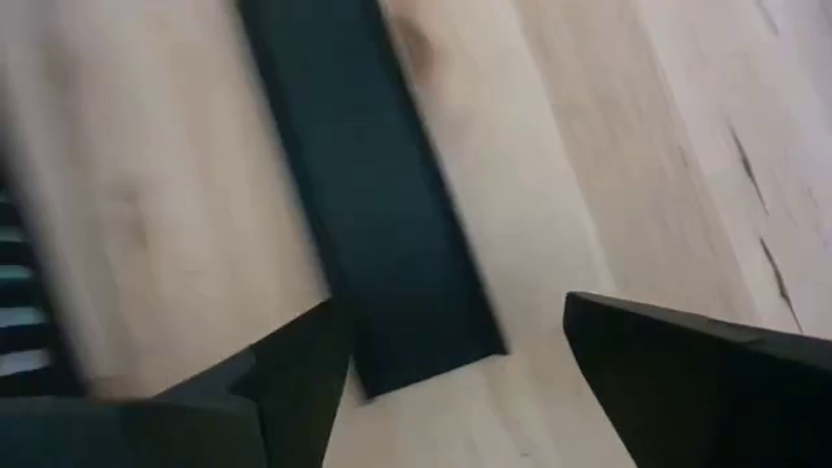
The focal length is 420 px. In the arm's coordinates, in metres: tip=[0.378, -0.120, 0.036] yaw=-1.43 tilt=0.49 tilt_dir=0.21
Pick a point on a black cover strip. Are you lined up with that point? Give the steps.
Black cover strip: pixel (399, 271)
Spot straight below the gripper: (452, 303)
Error right in the picture ≈ -0.019 m
Error up in the picture ≈ 0.012 m
Picture right, in the arm's axes = (cos(yaw), sin(yaw)) = (cos(-1.43), sin(-1.43)) = (0.140, -0.990)
Picture up, in the arm's axes = (-sin(yaw), cos(yaw)) = (0.990, 0.140)
Move = error right × picture right + error up × picture up = -0.019 × (0.140, -0.990) + 0.012 × (0.990, 0.140) = (0.009, 0.020) m
Target = tip + move = (0.378, -0.120) + (0.009, 0.020) = (0.387, -0.100) m
Distance to move = √(0.009² + 0.020²) = 0.022 m
Lined up (within 0.02 m)? 0.022 ≥ 0.02, so no
